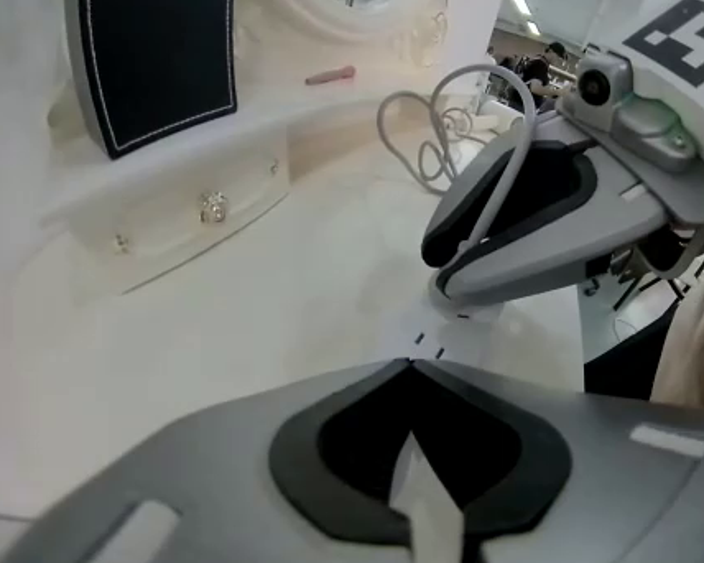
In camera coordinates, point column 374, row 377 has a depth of 10 cm.
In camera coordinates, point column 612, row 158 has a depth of 6 cm.
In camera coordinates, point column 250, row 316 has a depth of 17 cm.
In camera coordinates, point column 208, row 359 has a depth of 15 cm.
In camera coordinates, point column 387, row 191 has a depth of 27 cm.
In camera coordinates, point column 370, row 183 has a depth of 28 cm.
